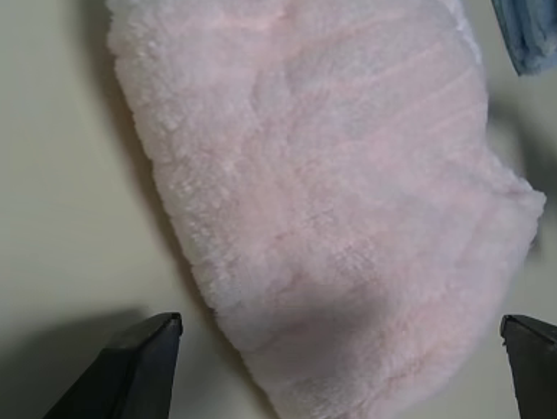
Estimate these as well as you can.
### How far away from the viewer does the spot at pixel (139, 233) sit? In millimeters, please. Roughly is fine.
I'd say 144 mm.

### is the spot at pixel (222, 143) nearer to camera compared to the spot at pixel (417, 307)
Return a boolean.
true

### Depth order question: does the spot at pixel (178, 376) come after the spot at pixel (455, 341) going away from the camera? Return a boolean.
false

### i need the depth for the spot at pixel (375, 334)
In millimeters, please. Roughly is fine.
That's 157 mm.

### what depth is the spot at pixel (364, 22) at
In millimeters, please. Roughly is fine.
Roughly 161 mm.

